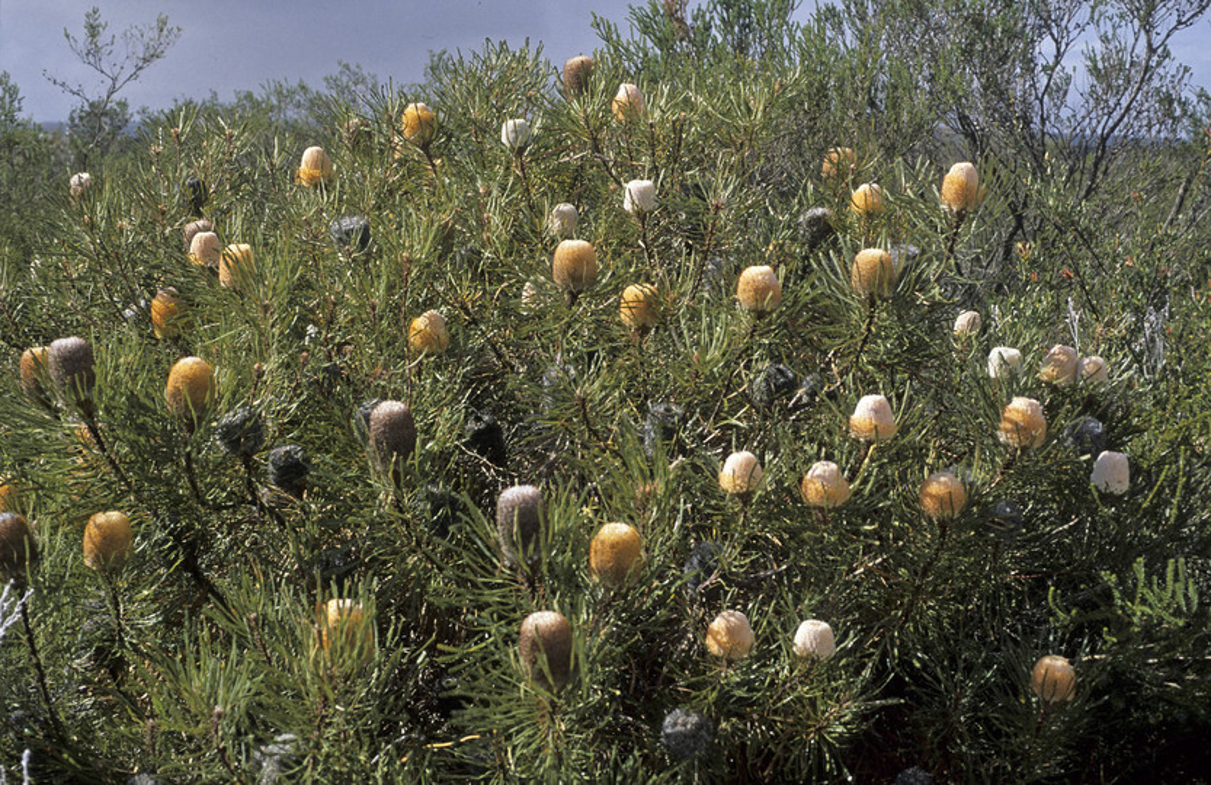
The grey seed cone seen at (519, 524) — real length? 9 centimeters
the grey seed cone seen at (519, 524), width 5 centimeters
Estimate the camera's range to the grey seed cone seen at (519, 524). 147 centimeters
